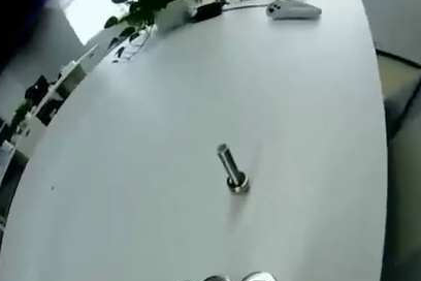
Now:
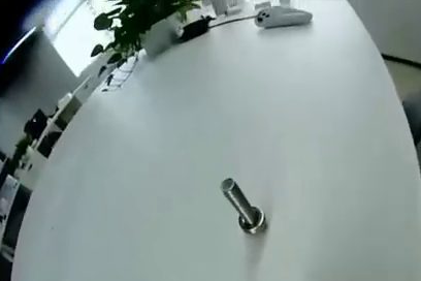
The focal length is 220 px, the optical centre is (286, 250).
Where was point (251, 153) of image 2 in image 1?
[243, 128]
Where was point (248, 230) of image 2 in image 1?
[233, 189]
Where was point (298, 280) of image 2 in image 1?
[271, 234]
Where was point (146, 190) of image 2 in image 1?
[147, 153]
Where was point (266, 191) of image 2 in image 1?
[252, 161]
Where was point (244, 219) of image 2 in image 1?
[231, 179]
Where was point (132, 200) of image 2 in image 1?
[133, 162]
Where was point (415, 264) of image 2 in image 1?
[373, 233]
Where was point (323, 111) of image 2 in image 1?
[312, 98]
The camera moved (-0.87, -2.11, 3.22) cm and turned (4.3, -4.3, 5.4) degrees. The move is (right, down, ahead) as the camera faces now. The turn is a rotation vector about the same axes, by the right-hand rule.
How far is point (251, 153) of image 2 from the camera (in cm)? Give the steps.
In image 1: (243, 128)
Lens distortion: too large to triangulate
Depth ≈ 20.1 cm
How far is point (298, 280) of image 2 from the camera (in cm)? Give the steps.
In image 1: (271, 234)
Lens distortion: small
Corrected for the turn = (271, 234) rotated by (-4.3, 4.3, -5.4) degrees = (287, 251)
Disparity in y = 251 - 280 = -29 px
Pixels from centre = 251 - 250 = 1 px
Depth = (focal length × move down - pixels from centre × move ahead) / disparity = (220 × (-2.11) - 1 × 3.22) / (-29) = (-464.2 - 3.22) / (-29) = -467.42 / (-29) = 16.1 cm
